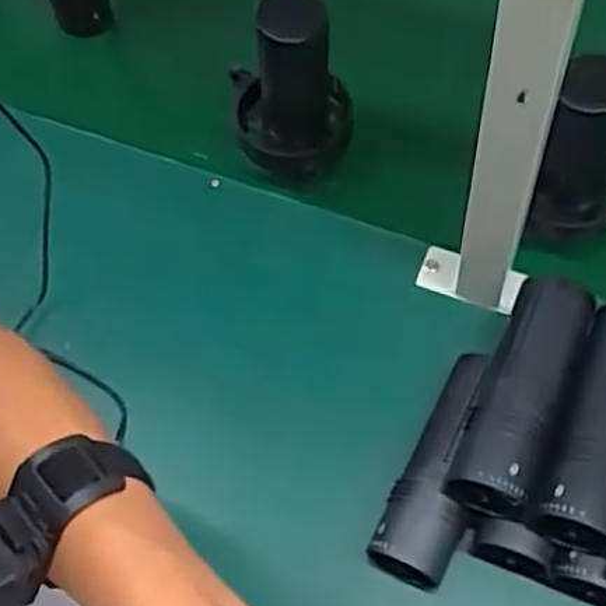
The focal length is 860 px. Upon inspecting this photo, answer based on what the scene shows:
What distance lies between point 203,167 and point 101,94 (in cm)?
21.2

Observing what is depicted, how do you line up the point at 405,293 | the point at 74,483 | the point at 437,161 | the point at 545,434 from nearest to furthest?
the point at 74,483
the point at 545,434
the point at 405,293
the point at 437,161

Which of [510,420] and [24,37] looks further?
[24,37]

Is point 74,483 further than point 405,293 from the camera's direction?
No

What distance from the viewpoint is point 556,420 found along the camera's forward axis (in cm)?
54.9

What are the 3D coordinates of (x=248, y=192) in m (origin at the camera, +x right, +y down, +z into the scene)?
(-0.048, -0.097, 0.774)

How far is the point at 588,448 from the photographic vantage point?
0.535 m

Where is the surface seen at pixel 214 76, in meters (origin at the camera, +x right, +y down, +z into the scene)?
(-0.089, -0.230, 0.899)

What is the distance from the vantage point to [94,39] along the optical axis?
931 millimetres

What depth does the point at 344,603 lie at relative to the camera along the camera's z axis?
632 mm

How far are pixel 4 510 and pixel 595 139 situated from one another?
463 mm

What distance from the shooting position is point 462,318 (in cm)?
69.4

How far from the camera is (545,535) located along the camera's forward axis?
0.555 m

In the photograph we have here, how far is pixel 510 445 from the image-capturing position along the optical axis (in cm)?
53.9

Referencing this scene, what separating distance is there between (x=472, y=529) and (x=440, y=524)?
56 millimetres

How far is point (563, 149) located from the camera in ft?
2.059

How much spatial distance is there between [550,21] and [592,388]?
23.8 centimetres

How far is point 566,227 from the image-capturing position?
2.209 ft

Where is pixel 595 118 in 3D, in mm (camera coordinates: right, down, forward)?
(201, -127, 597)

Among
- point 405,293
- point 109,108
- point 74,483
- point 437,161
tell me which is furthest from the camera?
point 109,108

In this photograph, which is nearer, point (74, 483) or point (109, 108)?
point (74, 483)

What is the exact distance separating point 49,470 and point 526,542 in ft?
1.089

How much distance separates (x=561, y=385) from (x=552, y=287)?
0.229 ft
